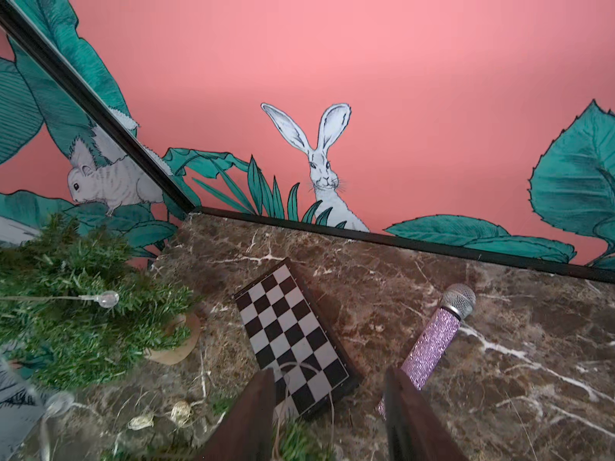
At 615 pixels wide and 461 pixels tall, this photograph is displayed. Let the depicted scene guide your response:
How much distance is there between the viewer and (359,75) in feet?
1.196

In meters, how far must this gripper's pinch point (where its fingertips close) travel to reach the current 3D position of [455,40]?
0.361

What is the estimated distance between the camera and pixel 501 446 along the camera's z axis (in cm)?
32.6

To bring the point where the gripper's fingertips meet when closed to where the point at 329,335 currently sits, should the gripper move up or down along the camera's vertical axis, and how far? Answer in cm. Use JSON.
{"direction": "down", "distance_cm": 12.3}

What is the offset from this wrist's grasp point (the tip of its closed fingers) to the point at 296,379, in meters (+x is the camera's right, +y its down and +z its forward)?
(-0.024, 0.184, 0.341)

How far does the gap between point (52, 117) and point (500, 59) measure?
2.740ft

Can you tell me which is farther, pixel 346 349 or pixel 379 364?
pixel 346 349

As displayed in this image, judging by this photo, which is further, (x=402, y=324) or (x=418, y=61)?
(x=402, y=324)

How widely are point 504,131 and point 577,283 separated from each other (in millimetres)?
286

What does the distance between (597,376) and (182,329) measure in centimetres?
68.6

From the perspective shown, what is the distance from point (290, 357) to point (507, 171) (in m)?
0.454

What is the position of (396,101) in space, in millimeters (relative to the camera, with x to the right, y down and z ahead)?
(130, -173, 369)

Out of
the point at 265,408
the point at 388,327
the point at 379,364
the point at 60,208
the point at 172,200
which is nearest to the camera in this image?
the point at 265,408

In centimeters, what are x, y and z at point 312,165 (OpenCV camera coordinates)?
(1.2, -12.4, 53.5)

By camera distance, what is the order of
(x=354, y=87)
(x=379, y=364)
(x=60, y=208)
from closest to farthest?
1. (x=354, y=87)
2. (x=379, y=364)
3. (x=60, y=208)

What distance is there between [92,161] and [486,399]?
933mm

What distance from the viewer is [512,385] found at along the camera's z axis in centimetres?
35.7

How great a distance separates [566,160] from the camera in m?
0.326

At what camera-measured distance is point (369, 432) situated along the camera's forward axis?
0.383 meters

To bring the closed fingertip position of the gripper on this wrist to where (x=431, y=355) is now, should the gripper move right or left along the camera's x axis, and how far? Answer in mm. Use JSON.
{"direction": "right", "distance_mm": 186}

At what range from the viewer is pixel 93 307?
377mm

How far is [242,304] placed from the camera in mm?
556

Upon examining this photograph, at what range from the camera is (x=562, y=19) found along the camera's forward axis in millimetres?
241

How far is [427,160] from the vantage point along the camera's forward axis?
415 millimetres

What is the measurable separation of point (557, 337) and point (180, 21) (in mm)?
737

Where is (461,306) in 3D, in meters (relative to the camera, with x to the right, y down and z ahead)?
(0.251, 0.115, 0.401)
